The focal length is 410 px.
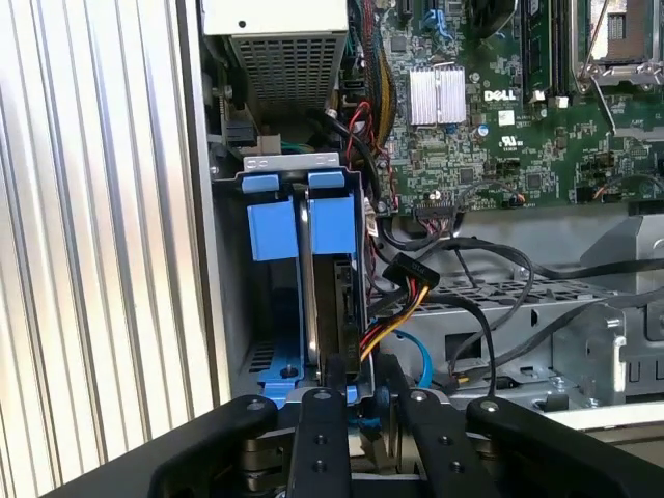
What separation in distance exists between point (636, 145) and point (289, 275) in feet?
1.033

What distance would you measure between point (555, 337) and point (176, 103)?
13.19 inches

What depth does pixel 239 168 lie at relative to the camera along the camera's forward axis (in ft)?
0.717

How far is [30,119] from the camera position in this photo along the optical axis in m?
0.330

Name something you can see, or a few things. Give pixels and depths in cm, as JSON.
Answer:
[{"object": "disk", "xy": [338, 301], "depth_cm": 20.3}]

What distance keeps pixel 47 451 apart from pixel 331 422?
38.0 cm

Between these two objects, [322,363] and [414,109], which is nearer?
[322,363]

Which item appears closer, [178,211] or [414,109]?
[414,109]

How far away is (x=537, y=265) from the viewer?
341mm

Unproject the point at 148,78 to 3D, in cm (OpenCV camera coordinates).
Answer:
(-15.1, -14.4, 33.4)

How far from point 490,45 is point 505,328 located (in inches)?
8.90

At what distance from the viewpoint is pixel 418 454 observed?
8.8cm

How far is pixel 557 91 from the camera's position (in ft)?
1.056

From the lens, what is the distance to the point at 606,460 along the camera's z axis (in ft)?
0.274

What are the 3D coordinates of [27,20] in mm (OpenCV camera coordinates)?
(-241, -185, 321)

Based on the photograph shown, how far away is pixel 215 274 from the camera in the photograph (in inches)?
7.13

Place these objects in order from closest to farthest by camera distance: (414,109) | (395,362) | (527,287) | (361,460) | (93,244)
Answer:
(395,362) < (361,460) < (527,287) < (414,109) < (93,244)

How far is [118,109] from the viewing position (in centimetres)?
33.4
